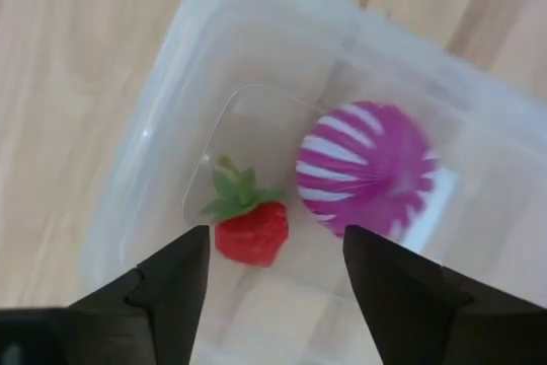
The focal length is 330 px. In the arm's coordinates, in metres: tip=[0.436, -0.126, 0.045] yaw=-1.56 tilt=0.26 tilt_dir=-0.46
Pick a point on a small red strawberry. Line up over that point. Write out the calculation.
Small red strawberry: at (245, 209)
Going straight down, the gripper lands at: (265, 222)
Gap right in the picture ≈ -0.007 m
Gap up in the picture ≈ 0.004 m
Picture right, in the arm's axes = (cos(yaw), sin(yaw)) = (cos(-1.56), sin(-1.56)) = (0.011, -1.000)
Picture up, in the arm's axes = (-sin(yaw), cos(yaw)) = (1.000, 0.011)
Move = gap right * picture right + gap up * picture up = -0.007 * (0.011, -1.000) + 0.004 * (1.000, 0.011) = (0.004, 0.007) m
New position = tip + move = (0.436, -0.126) + (0.004, 0.007) = (0.440, -0.119) m
Length of the move = sqrt(0.004^2 + 0.007^2) = 0.008 m
Lined up before moving (within 0.02 m)? 0.008 < 0.02, so yes
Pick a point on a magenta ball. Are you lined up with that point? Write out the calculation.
Magenta ball: at (367, 156)
Going straight down, the gripper lands at: (265, 222)
Gap right in the picture ≈ 0.039 m
Gap up in the picture ≈ 0.028 m
Picture right, in the arm's axes = (cos(yaw), sin(yaw)) = (cos(-1.56), sin(-1.56)) = (0.011, -1.000)
Picture up, in the arm's axes = (-sin(yaw), cos(yaw)) = (1.000, 0.011)
Move = gap right * picture right + gap up * picture up = 0.039 * (0.011, -1.000) + 0.028 * (1.000, 0.011) = (0.028, -0.039) m
New position = tip + move = (0.436, -0.126) + (0.028, -0.039) = (0.464, -0.165) m
Length of the move = sqrt(0.028^2 + (-0.039)^2) = 0.048 m
Lined up (within 0.02 m)? 0.048 >= 0.02, so no
